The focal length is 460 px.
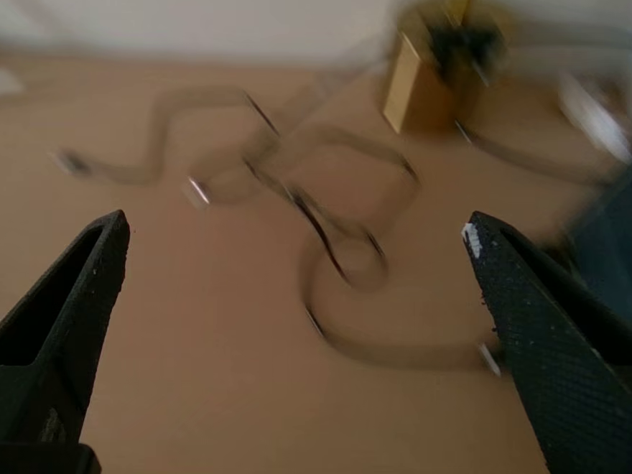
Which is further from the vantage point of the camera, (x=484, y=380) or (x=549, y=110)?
(x=549, y=110)

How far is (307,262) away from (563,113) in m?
0.365

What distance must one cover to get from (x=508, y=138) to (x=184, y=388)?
43.6 centimetres

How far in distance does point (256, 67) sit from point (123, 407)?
427mm

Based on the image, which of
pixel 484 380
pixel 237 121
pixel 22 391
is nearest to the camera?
pixel 22 391

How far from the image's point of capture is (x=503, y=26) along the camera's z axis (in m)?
0.506

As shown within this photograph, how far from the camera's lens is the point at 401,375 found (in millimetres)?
391

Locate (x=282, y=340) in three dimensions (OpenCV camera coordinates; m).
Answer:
(-0.030, 0.087, 0.394)

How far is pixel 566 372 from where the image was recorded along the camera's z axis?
0.090 m

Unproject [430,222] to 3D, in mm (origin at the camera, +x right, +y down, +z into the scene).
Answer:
(110, -15, 479)

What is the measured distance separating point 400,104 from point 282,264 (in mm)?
221

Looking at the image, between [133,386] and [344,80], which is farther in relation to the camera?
[344,80]

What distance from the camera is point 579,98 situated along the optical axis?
572 millimetres

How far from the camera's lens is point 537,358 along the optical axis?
0.324 feet

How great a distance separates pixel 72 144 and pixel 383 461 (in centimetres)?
43.7

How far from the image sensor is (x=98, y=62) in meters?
0.565

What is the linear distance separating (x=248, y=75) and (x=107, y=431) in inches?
16.93

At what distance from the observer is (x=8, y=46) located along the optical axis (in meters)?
0.562

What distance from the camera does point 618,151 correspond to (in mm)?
548

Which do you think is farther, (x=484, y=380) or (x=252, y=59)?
(x=252, y=59)

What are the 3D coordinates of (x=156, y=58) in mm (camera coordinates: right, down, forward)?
(-205, -229, 578)

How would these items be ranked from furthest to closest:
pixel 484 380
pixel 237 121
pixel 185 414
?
pixel 237 121, pixel 484 380, pixel 185 414

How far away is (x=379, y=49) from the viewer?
1.886 ft
